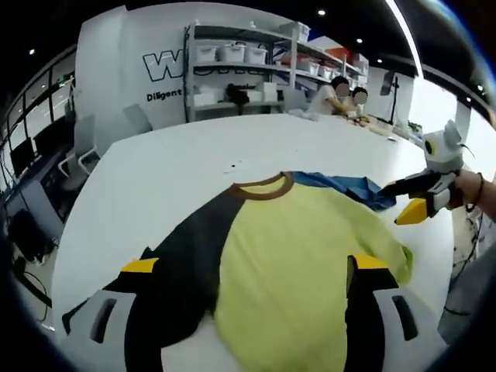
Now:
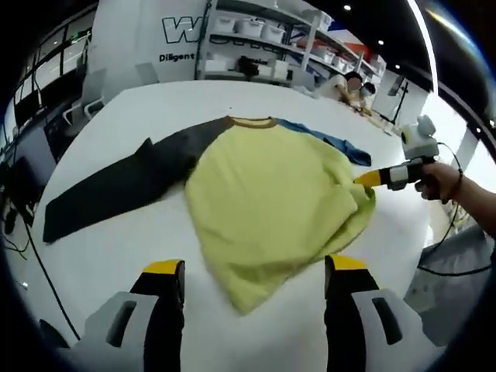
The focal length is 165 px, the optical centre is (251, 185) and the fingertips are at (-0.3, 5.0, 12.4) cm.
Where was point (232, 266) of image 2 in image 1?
out of view
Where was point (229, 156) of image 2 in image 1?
[250, 256]
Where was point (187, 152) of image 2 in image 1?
[202, 265]
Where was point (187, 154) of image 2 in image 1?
[203, 270]
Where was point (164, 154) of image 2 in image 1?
[175, 270]
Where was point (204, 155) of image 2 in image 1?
[223, 263]
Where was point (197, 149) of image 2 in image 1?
[212, 258]
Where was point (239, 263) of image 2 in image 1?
out of view
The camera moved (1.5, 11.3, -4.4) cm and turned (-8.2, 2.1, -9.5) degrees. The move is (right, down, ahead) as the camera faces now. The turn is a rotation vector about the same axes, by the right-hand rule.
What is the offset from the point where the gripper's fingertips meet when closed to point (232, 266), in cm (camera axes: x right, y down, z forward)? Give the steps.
In image 1: out of view, so can't triangulate
Depth by eye: about 13.9 cm
Right of the camera: about -1.8 cm
Down from the camera: about 7.5 cm
From the fingertips = (right, down, depth) - fingertips = (-1.8, 7.5, 13.9) - (-0.3, 5.0, 12.4) = (-1.5, 2.5, 1.5) cm
Between the fingers? no
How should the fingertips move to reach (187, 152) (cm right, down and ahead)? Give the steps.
In image 1: (202, 265)
Lens distortion: too large to triangulate
Depth by eye: about 22.8 cm
Right of the camera: about -9.5 cm
Down from the camera: about -5.0 cm
From the fingertips = (right, down, depth) - fingertips = (-9.5, -5.0, 22.8) - (-0.3, 5.0, 12.4) = (-9.2, -10.0, 10.4) cm
Between the fingers? no
